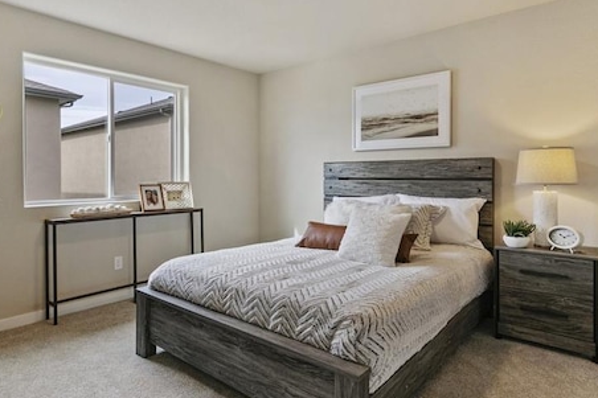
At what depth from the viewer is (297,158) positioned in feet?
14.7

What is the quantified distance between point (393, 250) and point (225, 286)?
1088 mm

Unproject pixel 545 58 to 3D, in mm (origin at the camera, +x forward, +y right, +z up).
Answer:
(2958, 1867, 1073)

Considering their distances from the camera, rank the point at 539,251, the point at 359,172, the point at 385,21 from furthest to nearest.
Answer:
the point at 359,172, the point at 385,21, the point at 539,251

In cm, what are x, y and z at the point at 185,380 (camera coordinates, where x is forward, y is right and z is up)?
(218, -65, -103)

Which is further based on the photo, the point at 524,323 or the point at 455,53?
the point at 455,53

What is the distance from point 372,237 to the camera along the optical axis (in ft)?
8.29

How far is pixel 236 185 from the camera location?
4.61 m

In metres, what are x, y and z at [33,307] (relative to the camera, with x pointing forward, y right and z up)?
(2.96, -2.12, -0.86)

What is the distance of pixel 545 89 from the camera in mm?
2975

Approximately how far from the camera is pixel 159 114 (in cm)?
399

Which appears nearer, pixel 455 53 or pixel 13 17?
pixel 13 17

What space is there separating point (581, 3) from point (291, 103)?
2737mm

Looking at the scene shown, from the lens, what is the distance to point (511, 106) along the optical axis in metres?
3.13

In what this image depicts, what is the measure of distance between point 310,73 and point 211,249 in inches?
91.3

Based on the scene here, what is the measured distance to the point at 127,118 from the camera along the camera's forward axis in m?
3.71

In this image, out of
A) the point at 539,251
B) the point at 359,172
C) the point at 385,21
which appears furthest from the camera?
the point at 359,172

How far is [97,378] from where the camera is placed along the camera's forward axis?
217cm

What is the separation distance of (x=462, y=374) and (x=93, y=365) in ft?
7.24

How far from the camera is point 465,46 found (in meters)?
3.30

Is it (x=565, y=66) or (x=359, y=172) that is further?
(x=359, y=172)

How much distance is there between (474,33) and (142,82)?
3.11 metres

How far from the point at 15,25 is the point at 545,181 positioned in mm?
4026
